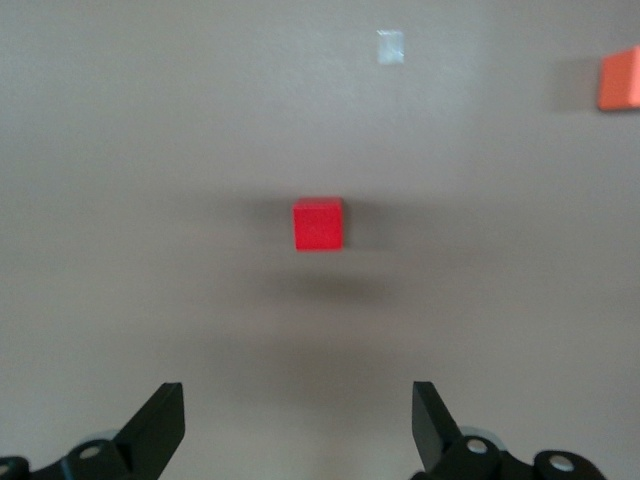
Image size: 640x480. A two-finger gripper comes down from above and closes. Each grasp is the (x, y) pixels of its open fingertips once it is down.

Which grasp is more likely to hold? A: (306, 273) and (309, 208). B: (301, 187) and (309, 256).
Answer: B

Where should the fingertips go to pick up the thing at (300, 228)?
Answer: [[288, 221], [352, 221]]

